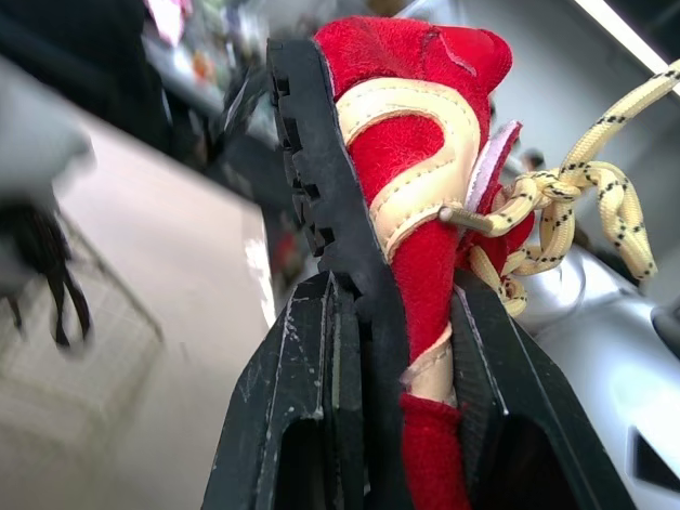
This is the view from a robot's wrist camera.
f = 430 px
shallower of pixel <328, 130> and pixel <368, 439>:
Pixel <368, 439>
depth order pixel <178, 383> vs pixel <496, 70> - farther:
Pixel <178, 383>
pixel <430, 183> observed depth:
8.6cm
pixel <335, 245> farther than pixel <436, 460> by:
2.4cm
